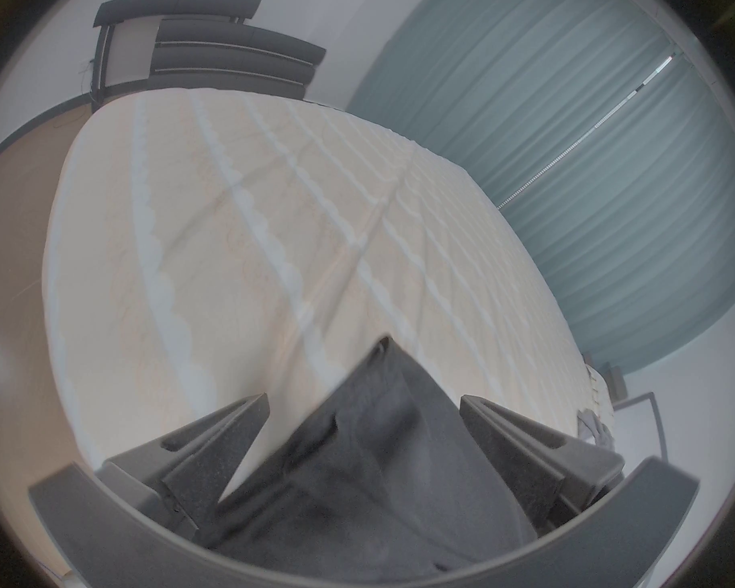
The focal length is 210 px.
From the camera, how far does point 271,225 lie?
147 millimetres

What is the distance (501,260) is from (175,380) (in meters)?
0.603

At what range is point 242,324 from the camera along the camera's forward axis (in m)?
0.104

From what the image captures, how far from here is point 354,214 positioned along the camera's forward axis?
0.694 ft

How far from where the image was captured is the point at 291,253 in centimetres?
14.6

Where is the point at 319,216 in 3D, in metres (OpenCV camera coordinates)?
(-0.044, -0.070, 0.181)

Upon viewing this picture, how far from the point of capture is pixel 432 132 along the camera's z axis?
1299 mm

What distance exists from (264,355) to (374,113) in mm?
2121

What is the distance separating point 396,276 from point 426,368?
3.53 inches

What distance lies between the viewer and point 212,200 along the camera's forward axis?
12.7cm

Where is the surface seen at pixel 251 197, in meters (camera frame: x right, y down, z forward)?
(-0.095, -0.080, 0.149)

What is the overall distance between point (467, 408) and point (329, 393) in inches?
2.98

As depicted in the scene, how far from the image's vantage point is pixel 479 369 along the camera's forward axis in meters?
0.210

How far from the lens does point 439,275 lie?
24.9 cm

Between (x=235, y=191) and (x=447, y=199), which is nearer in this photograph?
(x=235, y=191)

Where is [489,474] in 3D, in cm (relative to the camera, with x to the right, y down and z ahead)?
(11.3, 16.3, 13.5)

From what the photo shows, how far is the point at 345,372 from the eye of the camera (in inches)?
5.04

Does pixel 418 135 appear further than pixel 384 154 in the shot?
Yes

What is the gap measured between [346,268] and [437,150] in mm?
1663

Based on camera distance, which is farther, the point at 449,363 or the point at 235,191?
the point at 449,363

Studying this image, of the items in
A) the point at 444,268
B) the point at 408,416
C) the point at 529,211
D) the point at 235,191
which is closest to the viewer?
the point at 408,416

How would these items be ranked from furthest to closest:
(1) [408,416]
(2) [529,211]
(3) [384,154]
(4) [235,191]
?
(2) [529,211], (3) [384,154], (4) [235,191], (1) [408,416]

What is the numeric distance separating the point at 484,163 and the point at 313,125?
141.0 centimetres
